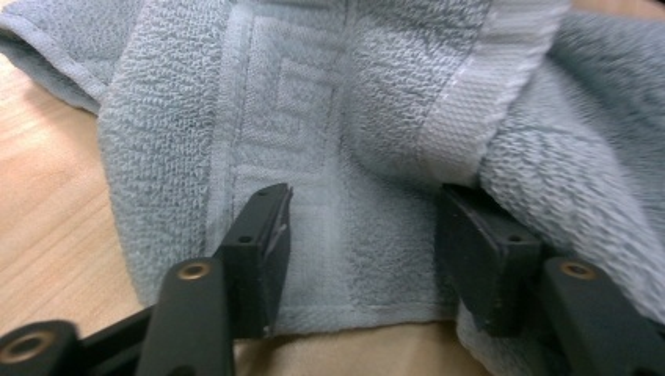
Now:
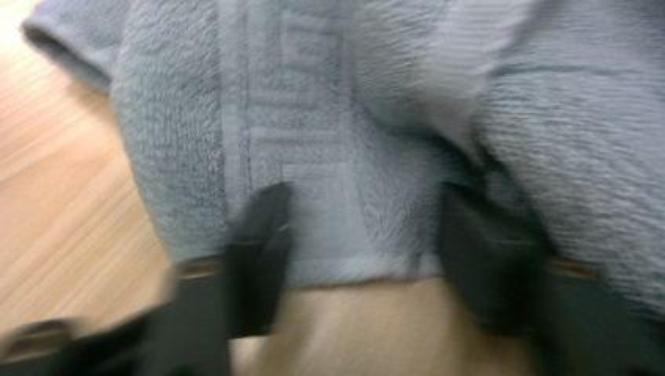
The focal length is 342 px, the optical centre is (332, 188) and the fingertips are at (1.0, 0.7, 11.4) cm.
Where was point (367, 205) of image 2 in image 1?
[347, 250]
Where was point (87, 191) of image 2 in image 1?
[47, 204]
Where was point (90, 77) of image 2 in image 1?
[57, 85]
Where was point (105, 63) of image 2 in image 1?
[84, 77]
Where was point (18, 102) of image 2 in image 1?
out of view
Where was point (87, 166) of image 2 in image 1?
[47, 178]
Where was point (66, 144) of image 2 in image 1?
[24, 151]
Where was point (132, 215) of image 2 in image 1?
[95, 238]
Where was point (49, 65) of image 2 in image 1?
[6, 62]
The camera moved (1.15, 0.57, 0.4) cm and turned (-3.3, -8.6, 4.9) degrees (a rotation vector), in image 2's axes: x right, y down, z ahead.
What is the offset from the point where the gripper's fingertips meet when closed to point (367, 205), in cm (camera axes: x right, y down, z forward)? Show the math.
Same point in image 1: (347, 250)
Lens distortion: small
Without the rotation = (347, 250) rotated by (3.3, 8.6, -4.9) degrees = (403, 227)
Disparity in x = 403 - 367 = 36 px
Pixels from centre = 403 - 332 = 71 px
Depth = (focal length · move right - pixels from centre · move ahead) / disparity = (342 · 1.15 - 71 · 0.4) / 36 = (393.3 - 28.4) / 36 = 364.9 / 36 = 10.1 cm
Right of the camera = (x - centre x) · depth / focal length = (367 - 332) · 10.1 / 342 = 1.0 cm
Down from the camera = (y - centre y) · depth / focal length = (205 - 188) · 10.1 / 342 = 0.5 cm
Offset = (right, down, depth) - fingertips = (1.0, 0.5, 10.1) - (1.0, 0.7, 11.4) = (0.0, -0.2, -1.3) cm
Is that point where the fingertips would close? yes
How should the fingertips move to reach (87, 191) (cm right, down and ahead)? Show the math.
Same point in image 1: (47, 204)
Lens distortion: small
Without the rotation = (47, 204) rotated by (3.3, 8.6, -4.9) degrees = (127, 203)
Disparity in x = 127 - 87 = 40 px
Pixels from centre = 127 - 332 = -205 px
Depth = (focal length · move right - pixels from centre · move ahead) / disparity = (342 · 1.15 - (-205) · 0.4) / 40 = (393.3 - (-82)) / 40 = 475.3 / 40 = 11.9 cm
Right of the camera ≈ -8.7 cm
Down from the camera ≈ 0.1 cm
Offset = (right, down, depth) - fingertips = (-8.7, 0.1, 11.9) - (1.0, 0.7, 11.4) = (-9.7, -0.6, 0.5) cm
Is that point where the fingertips would close? no
